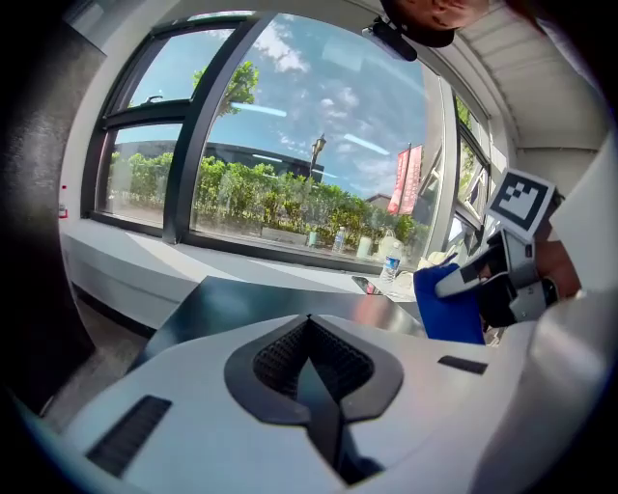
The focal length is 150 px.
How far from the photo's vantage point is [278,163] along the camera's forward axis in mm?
683

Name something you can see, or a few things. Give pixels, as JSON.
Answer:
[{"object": "blue cloth", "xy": [445, 303]}]

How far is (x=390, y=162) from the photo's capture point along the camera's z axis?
80.1 cm

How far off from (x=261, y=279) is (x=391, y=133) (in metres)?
1.153

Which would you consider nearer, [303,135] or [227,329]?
[227,329]

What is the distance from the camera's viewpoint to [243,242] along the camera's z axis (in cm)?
68.5

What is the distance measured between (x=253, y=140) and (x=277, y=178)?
0.779ft

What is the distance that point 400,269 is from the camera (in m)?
0.937

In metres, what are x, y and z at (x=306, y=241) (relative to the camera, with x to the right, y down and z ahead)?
(-0.005, -0.017, 0.820)

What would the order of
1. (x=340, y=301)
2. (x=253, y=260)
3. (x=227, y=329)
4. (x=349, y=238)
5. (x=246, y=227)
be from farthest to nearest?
(x=349, y=238)
(x=246, y=227)
(x=253, y=260)
(x=340, y=301)
(x=227, y=329)

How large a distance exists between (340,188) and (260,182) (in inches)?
17.13

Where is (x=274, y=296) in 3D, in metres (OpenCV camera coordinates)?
(-0.059, 0.094, 0.251)

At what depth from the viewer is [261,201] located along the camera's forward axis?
2.349 feet

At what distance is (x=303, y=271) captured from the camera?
2.147ft

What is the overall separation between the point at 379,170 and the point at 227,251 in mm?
985

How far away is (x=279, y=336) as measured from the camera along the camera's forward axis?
0.076 metres

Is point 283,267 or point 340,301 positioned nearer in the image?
point 340,301

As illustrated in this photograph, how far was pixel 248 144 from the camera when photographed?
625mm
